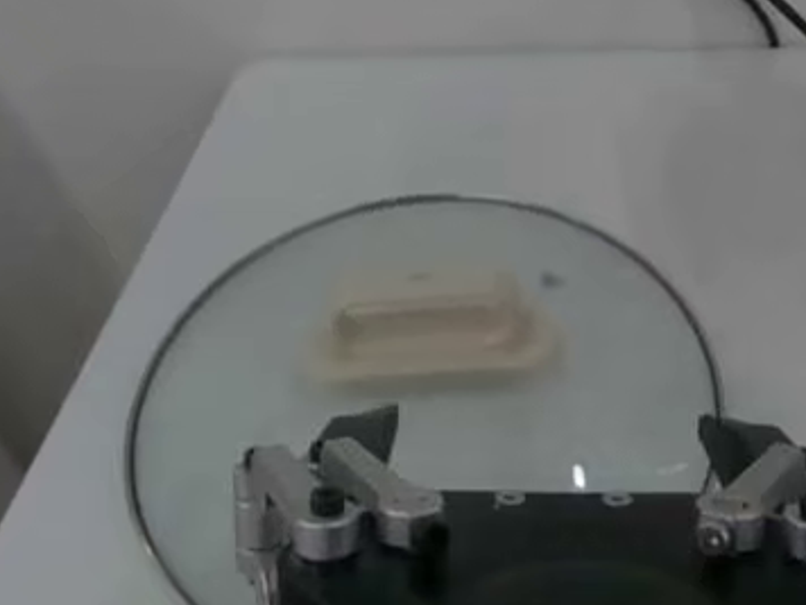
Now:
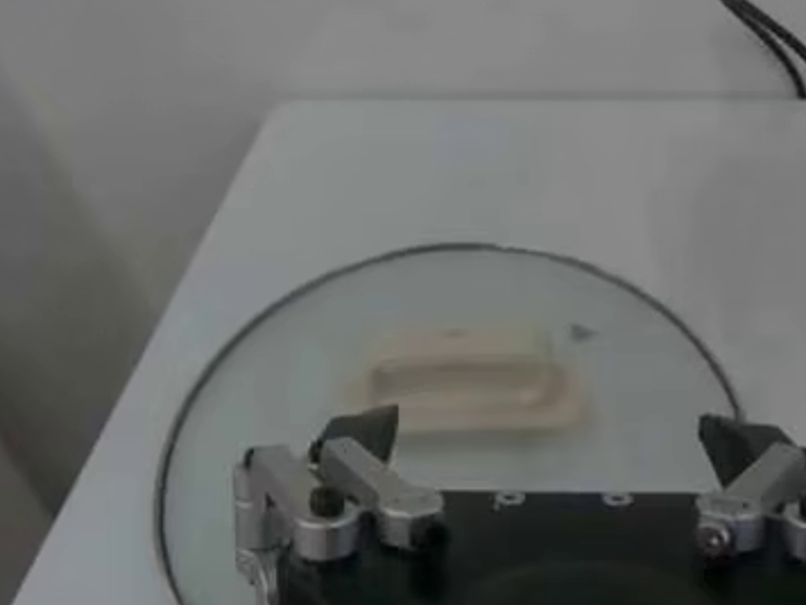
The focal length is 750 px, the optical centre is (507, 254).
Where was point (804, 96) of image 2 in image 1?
[776, 44]
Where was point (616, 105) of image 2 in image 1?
[587, 56]
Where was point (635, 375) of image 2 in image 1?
[605, 319]
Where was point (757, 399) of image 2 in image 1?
[728, 343]
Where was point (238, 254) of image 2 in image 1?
[204, 213]
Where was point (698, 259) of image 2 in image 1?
[668, 206]
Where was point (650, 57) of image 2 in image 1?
[620, 7]
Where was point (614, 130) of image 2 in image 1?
[584, 81]
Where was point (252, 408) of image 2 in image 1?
[221, 363]
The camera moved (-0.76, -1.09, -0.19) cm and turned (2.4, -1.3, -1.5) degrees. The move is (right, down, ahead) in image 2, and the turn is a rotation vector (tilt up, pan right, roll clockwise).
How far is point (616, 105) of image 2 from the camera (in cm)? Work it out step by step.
Same point in image 1: (587, 56)
Lens distortion: small
Corrected for the turn = (587, 56) rotated by (-2.4, 1.3, 1.5) degrees = (608, 91)
Disparity in y = 91 - 105 = -14 px
Pixels from centre = 91 - 254 = -163 px
Depth = (focal length * move down - pixels from centre * move ahead) / disparity = (750 * (-1.09) - (-163) * (-0.19)) / (-14) = (-817.5 - 30.97) / (-14) = -848.47 / (-14) = 60.6 cm
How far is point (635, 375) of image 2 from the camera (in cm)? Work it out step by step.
Same point in image 1: (605, 319)
Lens distortion: small
Corrected for the turn = (605, 319) rotated by (-2.4, 1.3, 1.5) degrees = (621, 354)
Disparity in y = 354 - 375 = -21 px
Pixels from centre = 354 - 254 = 100 px
Depth = (focal length * move down - pixels from centre * move ahead) / disparity = (750 * (-1.09) - 100 * (-0.19)) / (-21) = (-817.5 - (-19)) / (-21) = -798.5 / (-21) = 38.0 cm
